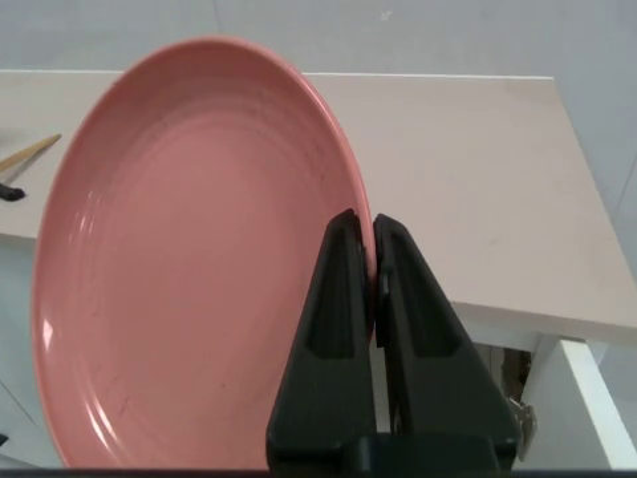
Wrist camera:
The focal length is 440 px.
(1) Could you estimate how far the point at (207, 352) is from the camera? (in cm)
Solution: roughly 17.7 cm
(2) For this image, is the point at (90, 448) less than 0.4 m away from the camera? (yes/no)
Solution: yes
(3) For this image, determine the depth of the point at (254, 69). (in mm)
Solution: roughly 155 mm
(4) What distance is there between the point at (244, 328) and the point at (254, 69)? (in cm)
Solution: roughly 9.5 cm
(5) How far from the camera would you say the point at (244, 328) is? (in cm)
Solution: roughly 16.7 cm
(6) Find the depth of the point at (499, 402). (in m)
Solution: roughly 0.069 m
